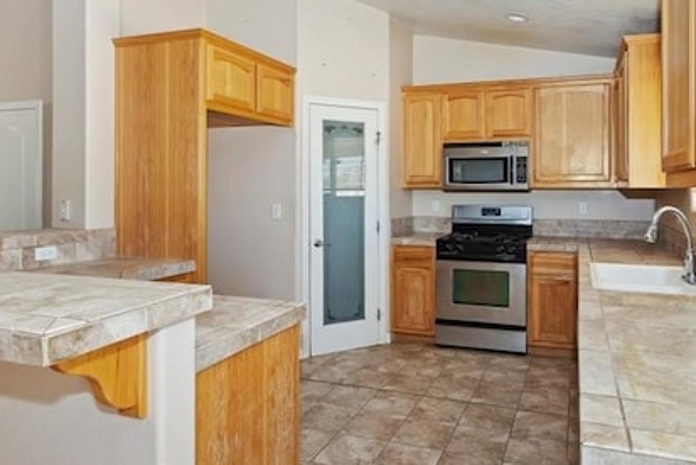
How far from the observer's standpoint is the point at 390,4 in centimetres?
380

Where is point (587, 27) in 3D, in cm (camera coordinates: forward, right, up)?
(326, 175, 149)

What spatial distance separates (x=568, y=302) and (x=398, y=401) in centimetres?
155

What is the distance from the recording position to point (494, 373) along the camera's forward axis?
11.7ft

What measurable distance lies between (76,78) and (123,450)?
258 cm

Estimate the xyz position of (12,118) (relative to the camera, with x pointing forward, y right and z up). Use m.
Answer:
(4.38, -2.72, 0.96)

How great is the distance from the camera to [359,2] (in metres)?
3.93

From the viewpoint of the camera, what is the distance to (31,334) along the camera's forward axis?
847mm

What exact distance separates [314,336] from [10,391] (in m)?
2.74

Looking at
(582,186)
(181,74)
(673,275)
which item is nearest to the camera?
(673,275)

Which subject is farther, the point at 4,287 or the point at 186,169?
the point at 186,169

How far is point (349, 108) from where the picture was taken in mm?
4021

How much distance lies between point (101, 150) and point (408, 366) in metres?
2.55

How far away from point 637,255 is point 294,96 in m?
2.71

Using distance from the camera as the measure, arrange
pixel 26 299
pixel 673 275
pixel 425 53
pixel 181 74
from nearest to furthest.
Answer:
pixel 26 299, pixel 673 275, pixel 181 74, pixel 425 53

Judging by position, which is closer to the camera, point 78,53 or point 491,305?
point 78,53

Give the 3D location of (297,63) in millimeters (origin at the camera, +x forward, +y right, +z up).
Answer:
(3742, -374, 1308)

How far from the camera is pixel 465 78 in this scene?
14.8 ft

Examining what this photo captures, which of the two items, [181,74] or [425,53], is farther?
[425,53]

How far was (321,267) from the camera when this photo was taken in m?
4.01

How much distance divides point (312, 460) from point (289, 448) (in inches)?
34.0

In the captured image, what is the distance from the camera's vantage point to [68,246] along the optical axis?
3078 millimetres

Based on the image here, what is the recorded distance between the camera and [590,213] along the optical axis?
4182 millimetres
